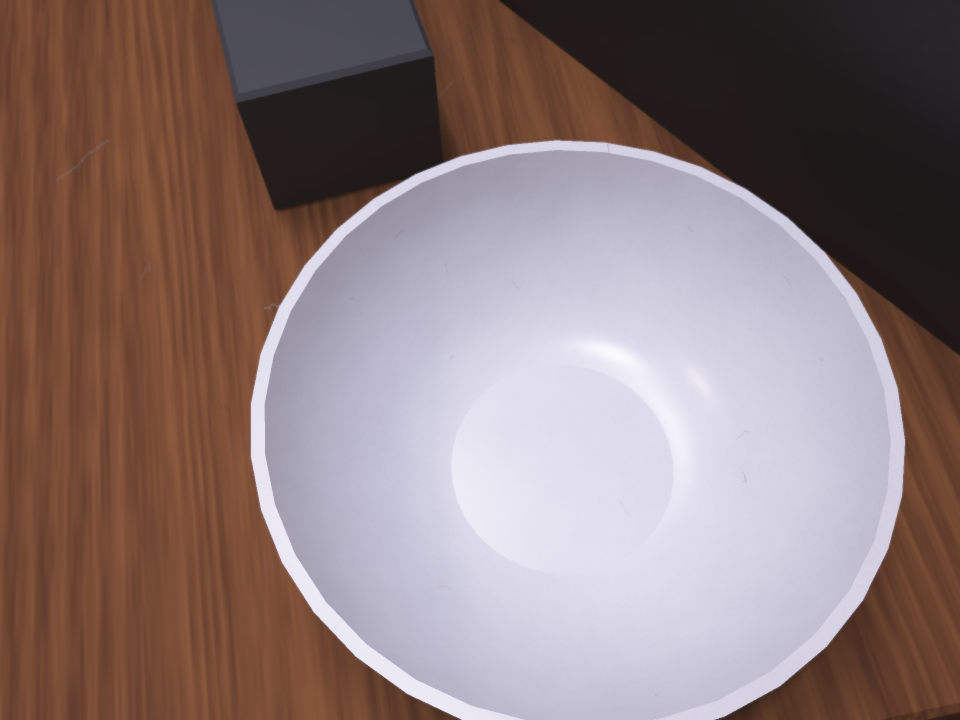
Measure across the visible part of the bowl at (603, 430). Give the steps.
Physical size ≈ 14.1 cm
Edge pixels: (251, 430), (903, 430)
Size in pixels = 903 - 251 = 652 px
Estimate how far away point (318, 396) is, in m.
0.229
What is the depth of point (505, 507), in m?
0.242
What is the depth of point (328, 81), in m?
0.248
